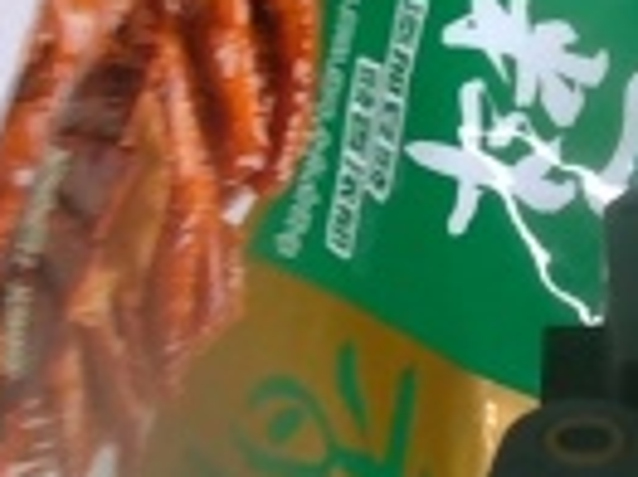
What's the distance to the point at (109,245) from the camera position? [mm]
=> 186
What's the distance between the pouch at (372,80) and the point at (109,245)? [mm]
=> 54
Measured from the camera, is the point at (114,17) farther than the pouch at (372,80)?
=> yes
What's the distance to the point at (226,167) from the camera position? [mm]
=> 174
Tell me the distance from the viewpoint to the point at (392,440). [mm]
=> 144
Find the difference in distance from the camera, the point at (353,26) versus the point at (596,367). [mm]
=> 74
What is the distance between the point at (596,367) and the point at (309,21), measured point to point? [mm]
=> 95
